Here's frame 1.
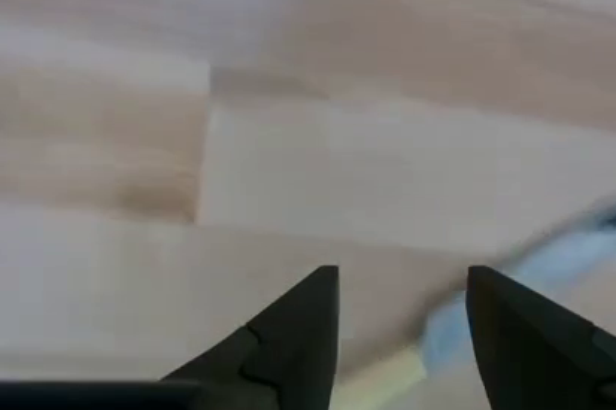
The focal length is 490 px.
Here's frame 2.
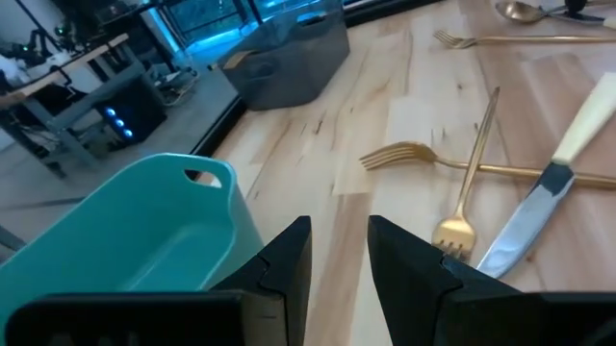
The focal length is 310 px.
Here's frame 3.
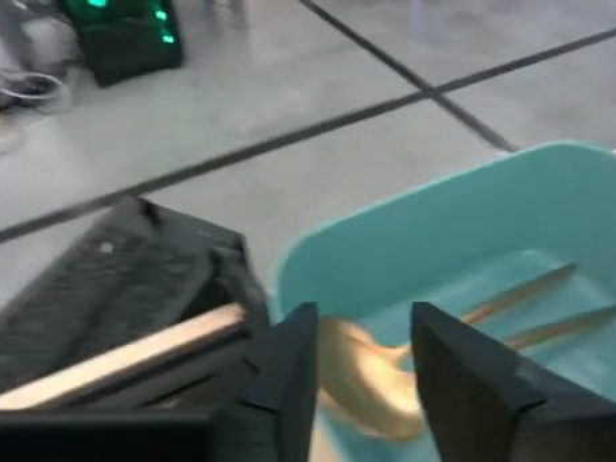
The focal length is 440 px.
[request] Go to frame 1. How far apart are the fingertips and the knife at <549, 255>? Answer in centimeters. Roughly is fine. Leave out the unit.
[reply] 7
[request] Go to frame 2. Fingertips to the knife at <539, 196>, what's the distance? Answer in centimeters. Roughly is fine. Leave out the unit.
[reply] 15
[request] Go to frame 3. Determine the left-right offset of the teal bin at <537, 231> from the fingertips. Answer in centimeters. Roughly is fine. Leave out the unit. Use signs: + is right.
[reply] 12
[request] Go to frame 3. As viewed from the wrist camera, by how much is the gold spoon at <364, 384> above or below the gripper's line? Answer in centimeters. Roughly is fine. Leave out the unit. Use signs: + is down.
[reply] 3
